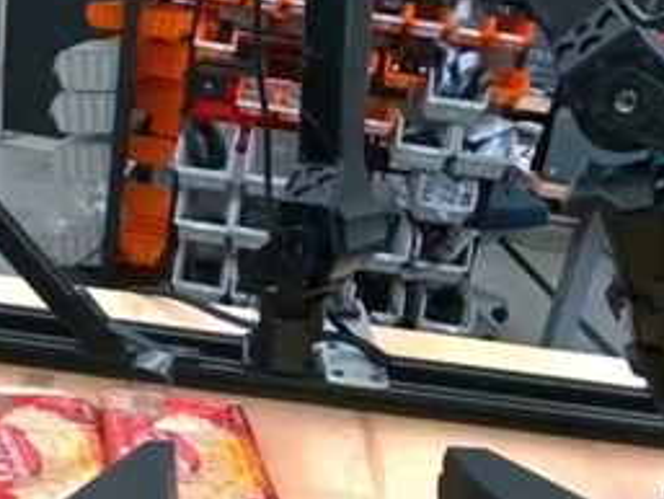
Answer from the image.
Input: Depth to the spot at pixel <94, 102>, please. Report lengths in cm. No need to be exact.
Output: It's roughly 253 centimeters from the lens.
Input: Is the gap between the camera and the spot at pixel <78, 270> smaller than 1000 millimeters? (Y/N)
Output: N
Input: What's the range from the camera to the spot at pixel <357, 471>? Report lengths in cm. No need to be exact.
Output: 56 centimeters.
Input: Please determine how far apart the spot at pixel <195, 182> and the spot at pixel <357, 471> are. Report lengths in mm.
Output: Around 1678 millimeters.
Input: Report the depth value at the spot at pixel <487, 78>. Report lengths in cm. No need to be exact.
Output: It's 216 centimeters away.
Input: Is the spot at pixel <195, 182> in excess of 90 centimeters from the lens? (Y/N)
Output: Y
